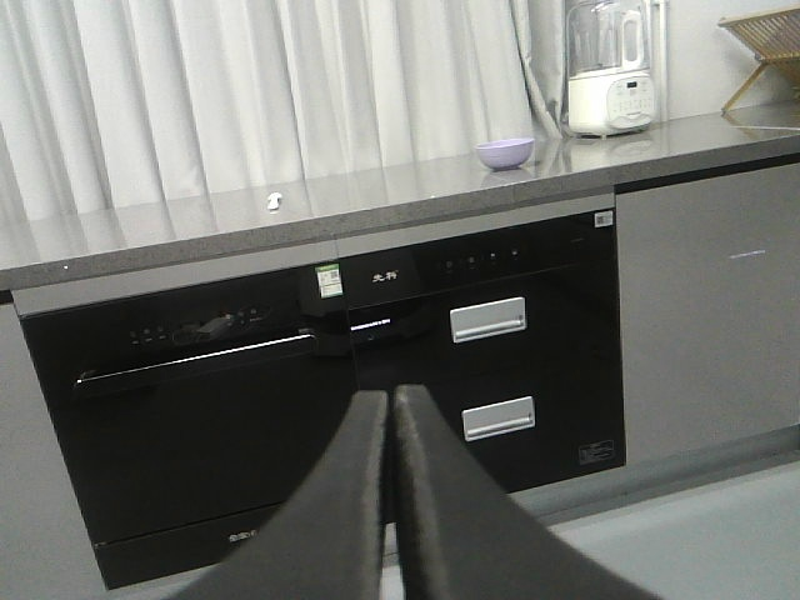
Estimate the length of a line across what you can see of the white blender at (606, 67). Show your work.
Real span ≈ 24.4 cm
Edge pixels: (568, 68), (649, 67)
Span in the image = √((649 − 568)² + (68 − 67)²) = 81 px
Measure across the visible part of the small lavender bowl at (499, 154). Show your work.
Real span ≈ 11.5 cm
Edge pixels: (479, 156), (532, 152)
Span in the image = √((532 − 479)² + (156 − 152)²) = 53 px
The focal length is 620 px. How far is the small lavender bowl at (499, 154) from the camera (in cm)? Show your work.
Distance = focal length × real span / span in the image = 620 × 11.5 / 53 = 134.5 cm
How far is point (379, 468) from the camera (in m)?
0.089
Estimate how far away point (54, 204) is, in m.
1.730
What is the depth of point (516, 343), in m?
1.343
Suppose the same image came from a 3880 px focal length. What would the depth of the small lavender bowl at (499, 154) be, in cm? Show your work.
Distance = focal length × real span / span in the image = 3880 × 11.5 / 53 = 841.9 cm
